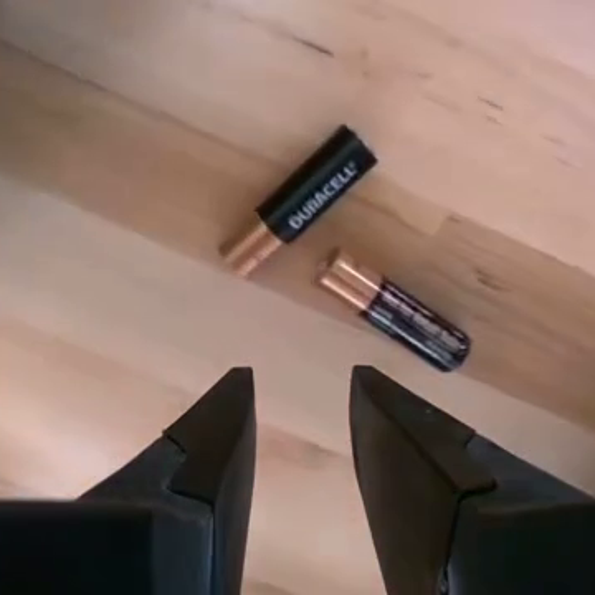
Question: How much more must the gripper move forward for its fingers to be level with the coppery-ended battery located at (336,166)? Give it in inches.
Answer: 1.8 in

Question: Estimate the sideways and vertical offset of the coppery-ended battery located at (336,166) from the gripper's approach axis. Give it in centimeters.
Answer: 1.3 cm right, then 4.0 cm up

